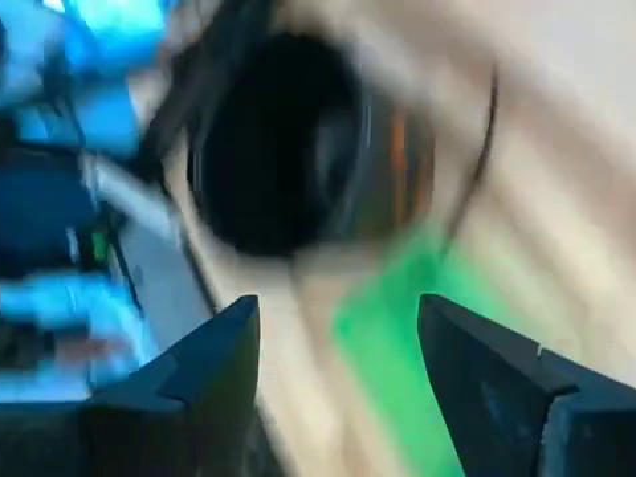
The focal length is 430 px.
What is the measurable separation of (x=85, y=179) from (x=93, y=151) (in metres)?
0.038

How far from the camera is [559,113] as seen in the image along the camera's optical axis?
0.299 meters

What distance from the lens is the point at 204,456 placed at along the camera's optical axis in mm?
64

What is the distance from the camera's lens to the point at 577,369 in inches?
2.68

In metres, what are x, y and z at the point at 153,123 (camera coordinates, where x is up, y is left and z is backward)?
(0.162, 0.233, -0.598)

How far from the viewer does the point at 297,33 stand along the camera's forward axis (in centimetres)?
28.2

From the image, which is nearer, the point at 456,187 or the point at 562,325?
the point at 562,325

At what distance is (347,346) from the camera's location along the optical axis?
0.400m

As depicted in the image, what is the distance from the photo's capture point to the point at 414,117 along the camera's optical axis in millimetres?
369

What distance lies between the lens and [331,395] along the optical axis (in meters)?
0.409

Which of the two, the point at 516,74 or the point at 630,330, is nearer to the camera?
the point at 630,330

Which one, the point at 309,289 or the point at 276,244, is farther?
the point at 309,289

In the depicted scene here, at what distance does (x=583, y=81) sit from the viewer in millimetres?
291

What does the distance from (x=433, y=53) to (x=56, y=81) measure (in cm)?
42.0

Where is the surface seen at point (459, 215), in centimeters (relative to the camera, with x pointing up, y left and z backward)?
(1.8, -11.1, -34.0)

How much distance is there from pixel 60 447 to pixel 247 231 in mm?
337

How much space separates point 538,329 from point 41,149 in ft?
1.850
